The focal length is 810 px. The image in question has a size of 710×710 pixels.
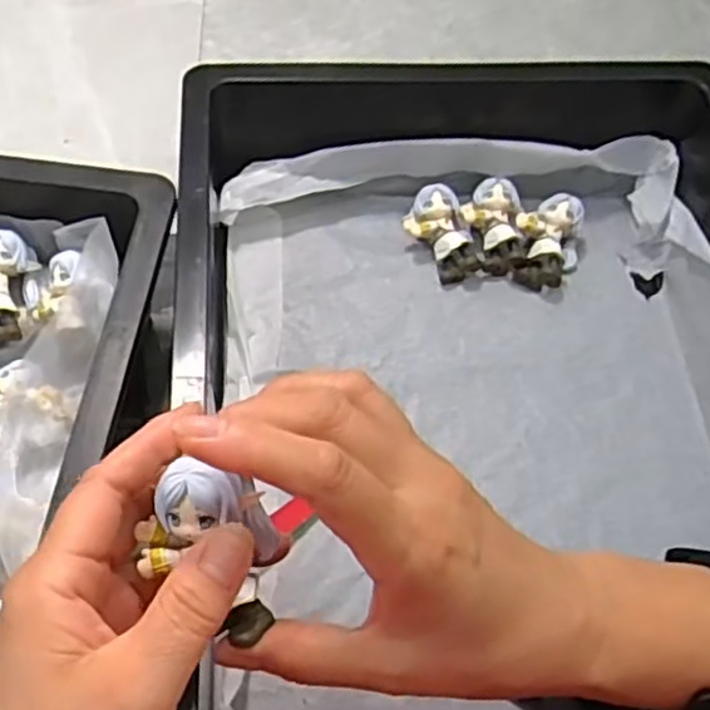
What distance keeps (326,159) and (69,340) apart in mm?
192

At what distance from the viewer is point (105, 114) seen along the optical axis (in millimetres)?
560

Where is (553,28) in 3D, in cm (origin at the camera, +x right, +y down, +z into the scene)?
(14.1, -23.6, 63.9)

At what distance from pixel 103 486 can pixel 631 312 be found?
37.4 centimetres

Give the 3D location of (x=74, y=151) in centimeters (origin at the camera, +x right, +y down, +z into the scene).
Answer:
(-19.1, -13.8, 54.1)

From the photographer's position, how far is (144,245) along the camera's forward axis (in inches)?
15.47

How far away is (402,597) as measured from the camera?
9.31 inches

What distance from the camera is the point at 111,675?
0.651 ft

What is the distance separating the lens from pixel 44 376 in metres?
0.412

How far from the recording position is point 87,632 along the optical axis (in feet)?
0.684

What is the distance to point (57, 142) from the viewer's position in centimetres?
54.3

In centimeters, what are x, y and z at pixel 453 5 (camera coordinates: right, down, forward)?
(7.0, -26.0, 64.8)

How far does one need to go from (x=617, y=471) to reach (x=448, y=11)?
377 millimetres

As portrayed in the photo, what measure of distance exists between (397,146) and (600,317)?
0.158m

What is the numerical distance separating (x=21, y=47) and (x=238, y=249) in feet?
0.822

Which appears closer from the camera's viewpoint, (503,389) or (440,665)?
(440,665)

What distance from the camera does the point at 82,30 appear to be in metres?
0.600

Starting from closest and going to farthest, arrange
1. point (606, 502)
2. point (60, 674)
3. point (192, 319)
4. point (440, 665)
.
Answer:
point (60, 674), point (440, 665), point (192, 319), point (606, 502)

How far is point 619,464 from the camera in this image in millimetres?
456

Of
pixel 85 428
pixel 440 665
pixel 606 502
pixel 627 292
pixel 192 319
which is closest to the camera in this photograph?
pixel 440 665

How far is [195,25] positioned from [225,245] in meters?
0.214

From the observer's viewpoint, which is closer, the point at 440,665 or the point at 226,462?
the point at 226,462

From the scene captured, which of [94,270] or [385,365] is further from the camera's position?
[385,365]
